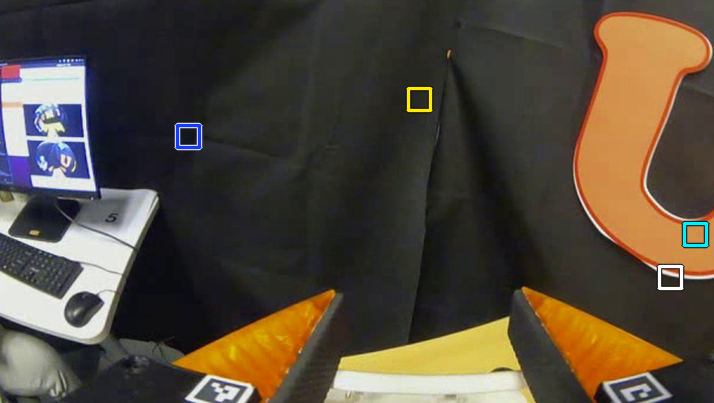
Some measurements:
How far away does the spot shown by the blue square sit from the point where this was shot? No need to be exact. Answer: 69 cm.
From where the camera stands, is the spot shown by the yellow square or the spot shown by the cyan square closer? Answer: The spot shown by the cyan square.
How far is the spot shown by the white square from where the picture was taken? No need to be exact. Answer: 29 cm.
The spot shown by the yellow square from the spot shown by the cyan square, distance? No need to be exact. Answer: 48 cm.
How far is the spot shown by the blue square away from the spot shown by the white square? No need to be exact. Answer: 81 cm.
